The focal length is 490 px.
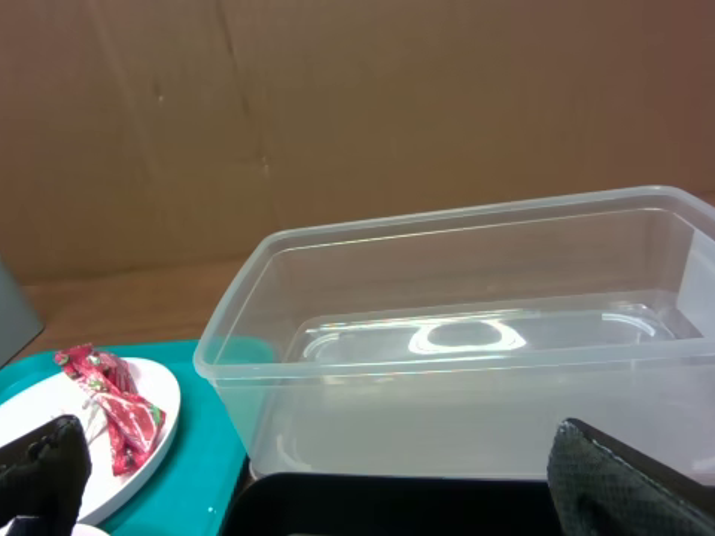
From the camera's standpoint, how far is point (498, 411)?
254 mm

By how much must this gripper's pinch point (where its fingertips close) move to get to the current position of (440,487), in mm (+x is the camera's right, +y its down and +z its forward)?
(49, 76, 153)

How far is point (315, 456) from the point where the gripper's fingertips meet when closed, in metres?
0.215

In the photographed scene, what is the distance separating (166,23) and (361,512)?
53.6 centimetres

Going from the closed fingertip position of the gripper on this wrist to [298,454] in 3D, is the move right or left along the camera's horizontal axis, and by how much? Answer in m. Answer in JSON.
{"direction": "left", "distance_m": 0.028}

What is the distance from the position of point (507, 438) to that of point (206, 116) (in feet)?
1.611

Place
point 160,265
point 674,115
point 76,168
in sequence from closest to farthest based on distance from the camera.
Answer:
point 674,115
point 76,168
point 160,265

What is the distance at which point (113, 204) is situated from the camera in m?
0.634

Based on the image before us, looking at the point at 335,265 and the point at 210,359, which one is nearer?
the point at 210,359

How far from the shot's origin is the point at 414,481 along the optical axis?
250 millimetres

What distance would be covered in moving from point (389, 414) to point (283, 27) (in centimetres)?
44.6

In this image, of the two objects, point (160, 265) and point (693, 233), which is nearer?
point (693, 233)

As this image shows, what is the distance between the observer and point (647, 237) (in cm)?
37.8

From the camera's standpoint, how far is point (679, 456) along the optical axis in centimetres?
26.5

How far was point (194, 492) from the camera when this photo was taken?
31.6cm

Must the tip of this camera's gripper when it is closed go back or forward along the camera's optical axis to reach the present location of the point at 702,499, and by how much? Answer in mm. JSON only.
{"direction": "back", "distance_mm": 28}

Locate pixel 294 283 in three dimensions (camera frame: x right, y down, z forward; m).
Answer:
(-0.058, 0.014, 0.432)

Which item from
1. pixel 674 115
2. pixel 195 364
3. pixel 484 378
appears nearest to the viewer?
pixel 484 378

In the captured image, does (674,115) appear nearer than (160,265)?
Yes

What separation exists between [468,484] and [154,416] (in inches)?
8.92

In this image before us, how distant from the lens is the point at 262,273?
386 mm

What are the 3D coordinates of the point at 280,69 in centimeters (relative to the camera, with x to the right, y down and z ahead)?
(-8.9, -22.8, 54.7)

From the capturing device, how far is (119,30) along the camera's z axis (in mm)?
532

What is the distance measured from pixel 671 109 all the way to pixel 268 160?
457 millimetres

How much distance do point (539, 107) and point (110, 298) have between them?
1.900 feet

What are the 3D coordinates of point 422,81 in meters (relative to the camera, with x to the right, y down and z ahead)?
(0.071, -0.210, 0.549)

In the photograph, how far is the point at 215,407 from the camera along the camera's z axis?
38.9cm
